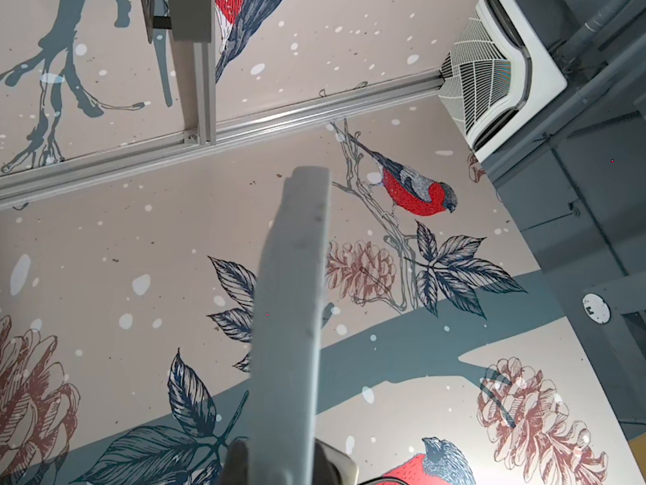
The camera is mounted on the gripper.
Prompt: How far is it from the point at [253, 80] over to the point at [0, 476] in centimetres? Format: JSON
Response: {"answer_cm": 70.5}

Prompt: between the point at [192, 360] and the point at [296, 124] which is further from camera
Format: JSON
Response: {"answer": "point at [296, 124]"}

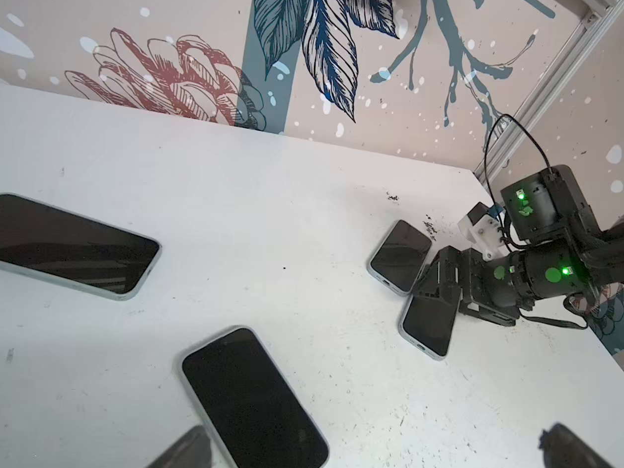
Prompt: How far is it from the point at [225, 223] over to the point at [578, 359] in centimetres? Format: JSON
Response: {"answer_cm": 60.6}

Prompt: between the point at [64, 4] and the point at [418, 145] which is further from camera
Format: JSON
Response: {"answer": "point at [418, 145]"}

